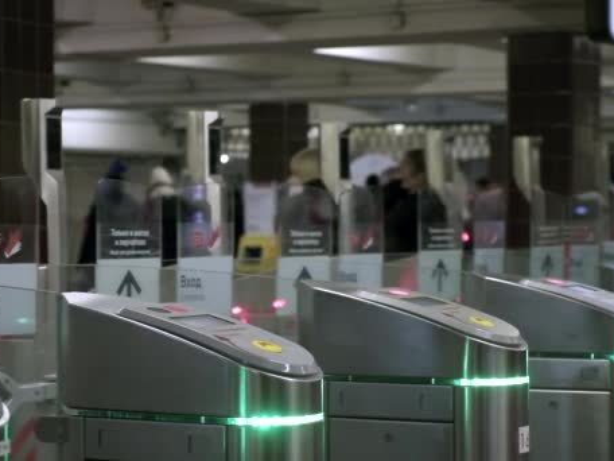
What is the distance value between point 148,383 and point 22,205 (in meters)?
2.41

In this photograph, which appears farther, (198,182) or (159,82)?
(159,82)

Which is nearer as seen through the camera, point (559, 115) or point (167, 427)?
point (167, 427)

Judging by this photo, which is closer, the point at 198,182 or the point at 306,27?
the point at 198,182

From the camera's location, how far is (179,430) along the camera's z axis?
3685mm

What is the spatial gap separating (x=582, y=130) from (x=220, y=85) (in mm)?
6650

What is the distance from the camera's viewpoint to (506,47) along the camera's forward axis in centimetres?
1529

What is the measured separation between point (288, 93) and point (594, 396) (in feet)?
45.6

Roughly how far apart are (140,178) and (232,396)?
2.93 meters

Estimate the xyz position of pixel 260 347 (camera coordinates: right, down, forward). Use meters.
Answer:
(-0.11, 0.29, 3.72)

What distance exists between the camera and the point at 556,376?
5299 mm

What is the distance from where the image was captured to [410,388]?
4.57 m

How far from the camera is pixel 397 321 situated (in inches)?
179

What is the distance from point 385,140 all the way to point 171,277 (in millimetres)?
20852

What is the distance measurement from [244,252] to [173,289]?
3.60 meters

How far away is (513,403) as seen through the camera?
4.56 m

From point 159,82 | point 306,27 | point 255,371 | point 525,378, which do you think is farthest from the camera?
point 159,82

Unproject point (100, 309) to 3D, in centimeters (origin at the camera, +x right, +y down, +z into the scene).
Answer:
(-51, 19, 376)

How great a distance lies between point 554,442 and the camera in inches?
210

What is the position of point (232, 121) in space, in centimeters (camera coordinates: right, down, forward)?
(-123, -178, 2491)

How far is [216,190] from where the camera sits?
6.50 m

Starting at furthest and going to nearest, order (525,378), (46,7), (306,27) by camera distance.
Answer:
(306,27)
(46,7)
(525,378)

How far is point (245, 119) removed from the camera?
80.7 feet
